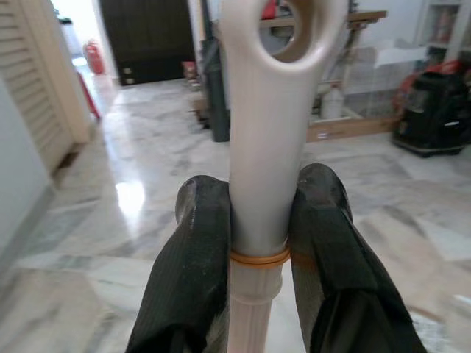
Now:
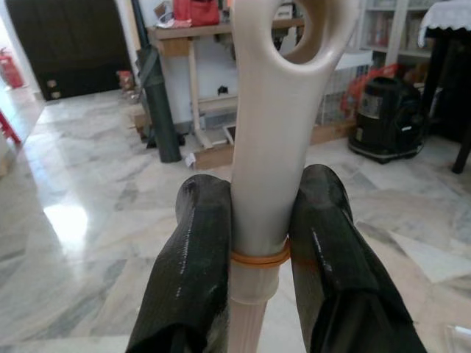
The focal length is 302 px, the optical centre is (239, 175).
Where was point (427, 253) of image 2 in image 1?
[447, 236]
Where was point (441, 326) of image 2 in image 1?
[443, 294]
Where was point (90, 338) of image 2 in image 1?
[146, 260]
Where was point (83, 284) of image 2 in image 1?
[142, 225]
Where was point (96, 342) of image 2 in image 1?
[148, 264]
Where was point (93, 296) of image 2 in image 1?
[148, 234]
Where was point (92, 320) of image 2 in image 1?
[147, 250]
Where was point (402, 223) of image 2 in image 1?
[428, 209]
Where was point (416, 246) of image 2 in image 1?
[437, 230]
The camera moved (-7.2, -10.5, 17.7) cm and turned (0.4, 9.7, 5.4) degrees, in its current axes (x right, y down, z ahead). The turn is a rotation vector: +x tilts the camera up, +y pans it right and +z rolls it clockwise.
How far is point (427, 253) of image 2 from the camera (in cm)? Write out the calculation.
In image 1: (447, 236)
Lens distortion: small
Without the rotation = (447, 236) rotated by (-0.4, -9.7, -5.4) degrees = (383, 217)
Disparity in x = 383 − 427 = -44 px
Pixels from centre = 383 − 239 = 144 px
Depth = (focal length × move right − pixels from centre × move ahead) / disparity = (302 × (-7.2) − 144 × 17.7) / (-44) = (-2174.4 − 2548.8) / (-44) = -4723.2 / (-44) = 107.3 cm
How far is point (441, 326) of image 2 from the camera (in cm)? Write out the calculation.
In image 1: (443, 294)
Lens distortion: small
Without the rotation = (443, 294) rotated by (-0.4, -9.7, -5.4) degrees = (385, 270)
Disparity in x = 385 − 441 = -56 px
Pixels from centre = 385 − 239 = 146 px
Depth = (focal length × move right − pixels from centre × move ahead) / disparity = (302 × (-7.2) − 146 × 17.7) / (-56) = (-2174.4 − 2584.2) / (-56) = -4758.6 / (-56) = 85.0 cm
